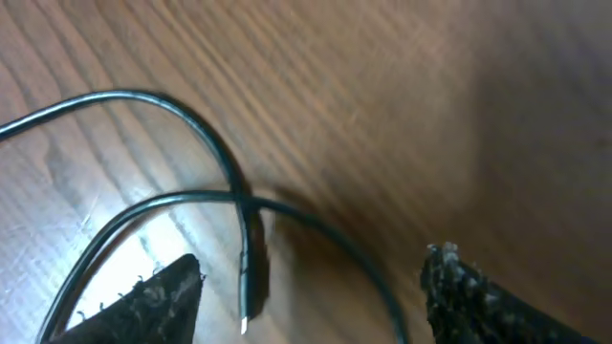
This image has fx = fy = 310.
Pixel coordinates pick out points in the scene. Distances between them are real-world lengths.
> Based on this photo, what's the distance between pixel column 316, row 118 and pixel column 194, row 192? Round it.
6 cm
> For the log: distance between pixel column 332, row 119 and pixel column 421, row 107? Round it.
4 cm
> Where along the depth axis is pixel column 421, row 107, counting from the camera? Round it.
14 cm
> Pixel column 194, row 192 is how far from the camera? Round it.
13 cm
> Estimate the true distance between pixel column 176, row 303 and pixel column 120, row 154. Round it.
8 cm
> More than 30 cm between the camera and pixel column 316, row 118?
No
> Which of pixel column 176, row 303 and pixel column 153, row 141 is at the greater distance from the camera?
Pixel column 153, row 141
